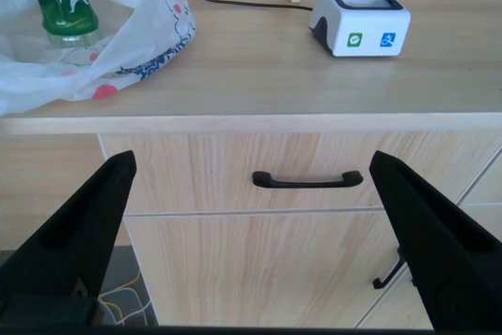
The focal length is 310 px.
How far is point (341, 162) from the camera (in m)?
0.358
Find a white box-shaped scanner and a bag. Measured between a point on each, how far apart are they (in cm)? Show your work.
White box-shaped scanner: at (358, 26), depth ≈ 38.7 cm
Bag: at (4, 74), depth ≈ 27.4 cm
Offset in the image plane ≈ 37.7 cm
Depth offset = 38.7 - 27.4 = 11.3 cm
Total distance = √(offset in the image plane² + depth offset²) = √(37.7² + 11.3²) = 39.4 cm
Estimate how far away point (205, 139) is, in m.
0.323
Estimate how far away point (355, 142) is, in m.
0.338
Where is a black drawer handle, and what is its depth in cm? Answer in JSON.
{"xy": [263, 180], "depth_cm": 35.4}
